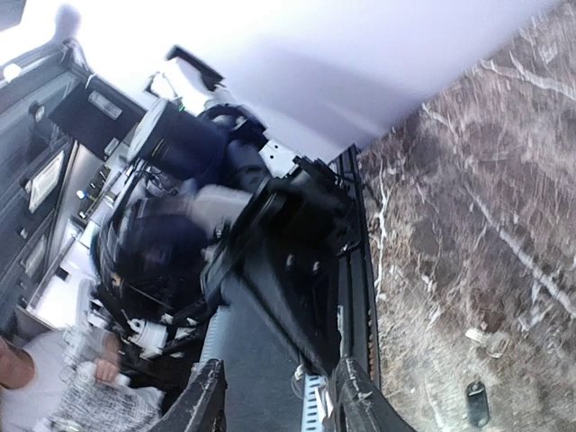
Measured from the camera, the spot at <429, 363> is 28.8 cm away.
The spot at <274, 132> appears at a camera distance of 72.2 cm.
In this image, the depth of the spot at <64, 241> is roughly 296.3 cm.
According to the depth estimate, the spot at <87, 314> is 86.4 cm from the camera.
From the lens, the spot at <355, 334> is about 39.9 cm away.
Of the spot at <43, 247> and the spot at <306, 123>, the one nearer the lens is the spot at <306, 123>.
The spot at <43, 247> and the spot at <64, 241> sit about 129.7 cm from each other.
